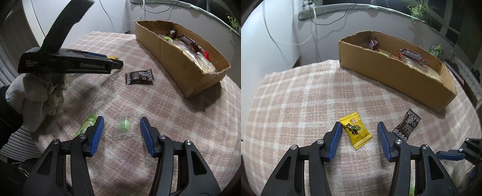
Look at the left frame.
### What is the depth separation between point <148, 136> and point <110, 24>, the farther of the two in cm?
39.4

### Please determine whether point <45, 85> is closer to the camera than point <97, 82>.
Yes

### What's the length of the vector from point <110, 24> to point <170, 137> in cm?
65.7

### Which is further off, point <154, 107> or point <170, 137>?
point <154, 107>

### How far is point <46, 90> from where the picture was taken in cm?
10.7

